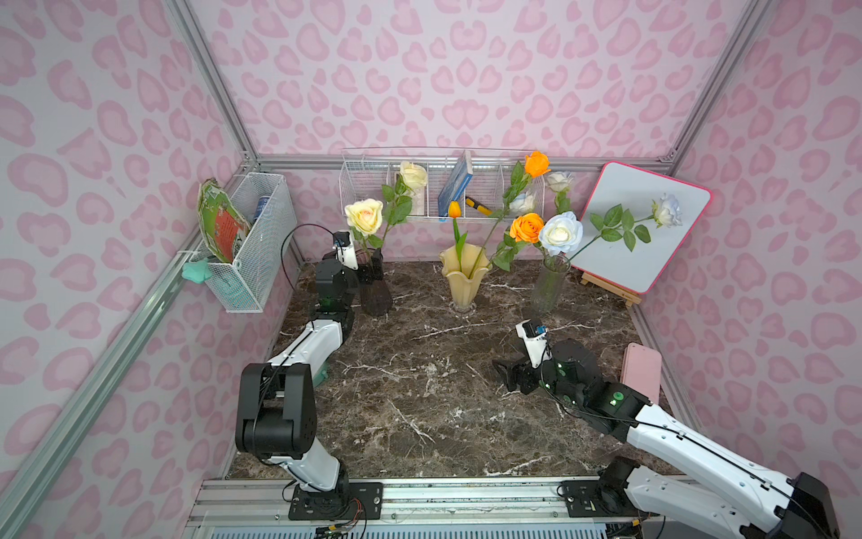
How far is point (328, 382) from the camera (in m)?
0.937
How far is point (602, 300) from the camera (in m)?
1.110
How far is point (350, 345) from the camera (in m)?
1.012
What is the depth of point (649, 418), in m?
0.519
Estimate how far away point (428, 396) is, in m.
0.906
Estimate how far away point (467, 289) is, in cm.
95.8
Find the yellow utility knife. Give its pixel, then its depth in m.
(472, 202), 0.998 m
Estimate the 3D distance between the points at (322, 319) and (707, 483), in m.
0.673
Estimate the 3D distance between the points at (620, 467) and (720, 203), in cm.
68.4
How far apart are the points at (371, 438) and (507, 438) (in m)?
0.341
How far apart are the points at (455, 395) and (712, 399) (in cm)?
65.9
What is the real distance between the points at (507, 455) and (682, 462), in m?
0.408
